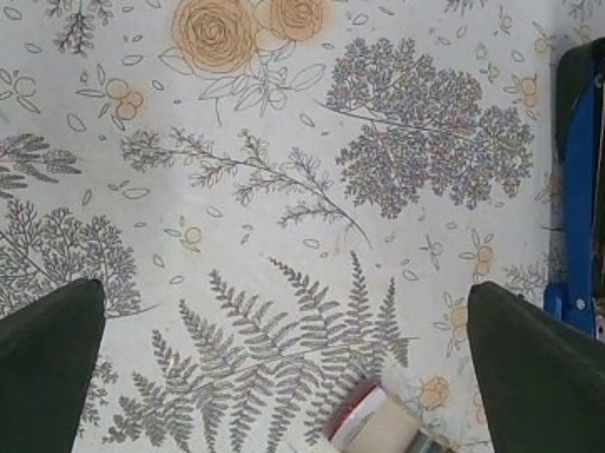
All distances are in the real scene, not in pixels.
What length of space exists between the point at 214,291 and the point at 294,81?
10.6 cm

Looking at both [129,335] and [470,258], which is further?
[470,258]

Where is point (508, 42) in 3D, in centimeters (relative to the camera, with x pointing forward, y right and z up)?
(35.0, 11.2, 10.0)

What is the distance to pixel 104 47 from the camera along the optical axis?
0.892 feet

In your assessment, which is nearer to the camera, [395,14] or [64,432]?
[64,432]

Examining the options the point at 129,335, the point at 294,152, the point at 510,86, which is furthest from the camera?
the point at 510,86

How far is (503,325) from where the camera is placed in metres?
0.125

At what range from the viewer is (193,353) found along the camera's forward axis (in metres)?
0.302

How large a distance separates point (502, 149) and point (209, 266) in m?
0.173

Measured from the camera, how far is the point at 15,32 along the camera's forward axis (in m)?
0.258

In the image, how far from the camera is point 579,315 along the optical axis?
0.364 meters

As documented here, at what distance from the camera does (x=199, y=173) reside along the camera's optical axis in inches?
11.55

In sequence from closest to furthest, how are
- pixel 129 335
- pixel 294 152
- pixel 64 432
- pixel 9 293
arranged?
pixel 64 432, pixel 9 293, pixel 129 335, pixel 294 152

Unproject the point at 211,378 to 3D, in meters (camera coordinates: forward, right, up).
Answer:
(0.306, -0.043, -0.071)

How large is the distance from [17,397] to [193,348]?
0.655 feet

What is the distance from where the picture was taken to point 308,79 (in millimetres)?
309

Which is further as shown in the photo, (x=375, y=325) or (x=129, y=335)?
(x=375, y=325)

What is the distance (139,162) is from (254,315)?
90 millimetres

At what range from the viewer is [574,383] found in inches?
3.72

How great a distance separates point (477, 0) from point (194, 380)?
240mm

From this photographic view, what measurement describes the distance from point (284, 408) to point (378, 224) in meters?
0.103

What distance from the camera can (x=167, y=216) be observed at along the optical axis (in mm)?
290

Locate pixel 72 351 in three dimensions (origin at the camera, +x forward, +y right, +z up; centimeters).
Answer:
(13.0, -4.6, -2.5)
